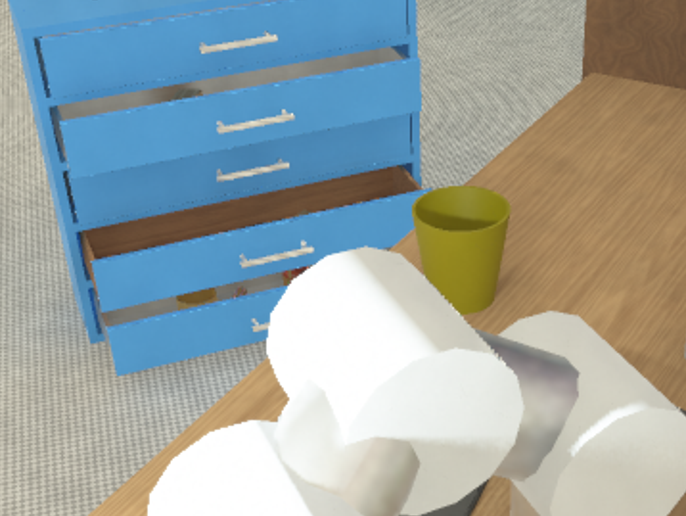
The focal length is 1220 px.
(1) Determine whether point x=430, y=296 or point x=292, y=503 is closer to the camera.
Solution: point x=292, y=503
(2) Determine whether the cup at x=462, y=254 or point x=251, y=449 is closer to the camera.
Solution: point x=251, y=449
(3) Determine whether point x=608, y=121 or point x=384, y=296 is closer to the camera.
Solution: point x=384, y=296
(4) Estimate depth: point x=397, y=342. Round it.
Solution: I'd say 48 cm.
